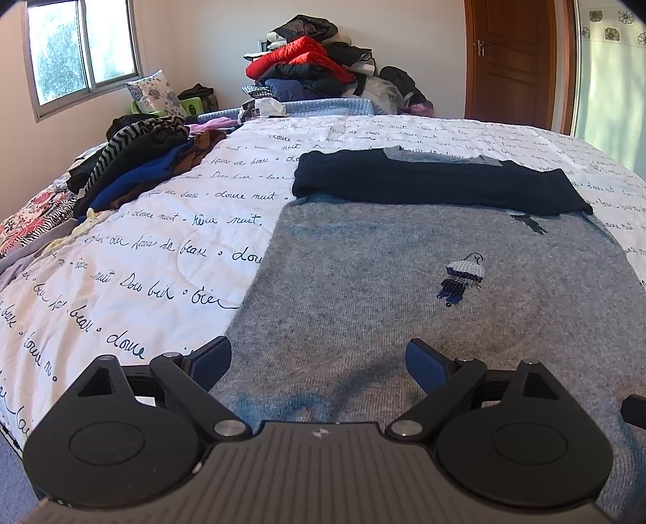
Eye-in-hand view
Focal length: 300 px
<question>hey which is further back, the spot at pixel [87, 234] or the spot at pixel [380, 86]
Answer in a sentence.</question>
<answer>Between the spot at pixel [87, 234] and the spot at pixel [380, 86], the one lying at greater depth is the spot at pixel [380, 86].</answer>
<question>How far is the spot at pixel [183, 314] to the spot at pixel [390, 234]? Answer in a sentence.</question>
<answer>Between the spot at pixel [183, 314] and the spot at pixel [390, 234], the distance is 20.4 cm.</answer>
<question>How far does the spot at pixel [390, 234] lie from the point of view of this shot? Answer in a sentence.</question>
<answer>Measured from the camera, the spot at pixel [390, 234] is 28.7 cm away.</answer>
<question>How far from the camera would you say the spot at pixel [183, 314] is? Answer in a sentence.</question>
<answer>The image puts the spot at pixel [183, 314] at a depth of 23.4 cm.</answer>
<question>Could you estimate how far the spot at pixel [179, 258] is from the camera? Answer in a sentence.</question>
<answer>The scene depth at the spot at pixel [179, 258] is 30.1 cm.</answer>
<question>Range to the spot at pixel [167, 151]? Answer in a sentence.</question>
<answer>From where the picture was taken, the spot at pixel [167, 151] is about 52.2 cm away.</answer>
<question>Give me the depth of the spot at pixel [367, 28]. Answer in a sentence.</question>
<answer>The camera is separated from the spot at pixel [367, 28] by 184.7 cm.</answer>
